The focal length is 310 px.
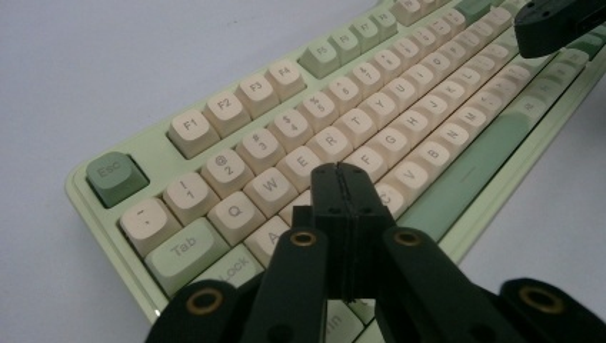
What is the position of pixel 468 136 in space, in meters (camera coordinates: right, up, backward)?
(0.085, 0.018, -0.160)

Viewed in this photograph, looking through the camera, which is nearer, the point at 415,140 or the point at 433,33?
the point at 415,140

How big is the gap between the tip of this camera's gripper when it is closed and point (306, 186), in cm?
2.8

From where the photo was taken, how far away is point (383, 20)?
199 millimetres

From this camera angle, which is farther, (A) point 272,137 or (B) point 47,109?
(B) point 47,109

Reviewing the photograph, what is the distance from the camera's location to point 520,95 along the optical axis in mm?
187

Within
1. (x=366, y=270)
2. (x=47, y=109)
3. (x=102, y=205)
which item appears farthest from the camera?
(x=47, y=109)

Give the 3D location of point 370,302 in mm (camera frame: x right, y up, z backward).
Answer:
(23, -44, -105)

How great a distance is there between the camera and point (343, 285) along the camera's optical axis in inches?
2.98

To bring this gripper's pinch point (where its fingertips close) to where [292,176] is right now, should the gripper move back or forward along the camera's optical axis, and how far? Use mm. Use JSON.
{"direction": "forward", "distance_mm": 26}

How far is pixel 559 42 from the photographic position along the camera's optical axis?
0.493 feet

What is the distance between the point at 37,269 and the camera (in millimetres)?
140

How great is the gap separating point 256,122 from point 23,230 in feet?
0.41

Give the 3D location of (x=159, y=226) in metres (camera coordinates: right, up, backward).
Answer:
(-0.055, -0.021, -0.119)

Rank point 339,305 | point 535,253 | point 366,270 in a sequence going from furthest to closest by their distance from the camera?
point 535,253
point 339,305
point 366,270

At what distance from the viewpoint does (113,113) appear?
193mm

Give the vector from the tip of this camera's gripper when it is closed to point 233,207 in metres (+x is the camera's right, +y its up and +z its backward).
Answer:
(-0.038, -0.007, -0.015)

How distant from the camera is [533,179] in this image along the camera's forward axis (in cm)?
18.3

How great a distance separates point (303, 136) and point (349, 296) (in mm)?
90

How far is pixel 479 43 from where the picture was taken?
20.7cm

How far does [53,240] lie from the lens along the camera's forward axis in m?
0.15

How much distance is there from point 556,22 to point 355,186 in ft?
0.47

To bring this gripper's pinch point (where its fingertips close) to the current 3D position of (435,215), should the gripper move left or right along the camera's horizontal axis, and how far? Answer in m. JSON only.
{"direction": "right", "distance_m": 0.048}

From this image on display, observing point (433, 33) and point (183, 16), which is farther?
point (183, 16)

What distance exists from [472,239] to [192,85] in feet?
0.62

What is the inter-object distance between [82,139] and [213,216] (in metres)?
0.11

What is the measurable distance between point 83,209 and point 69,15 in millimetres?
207
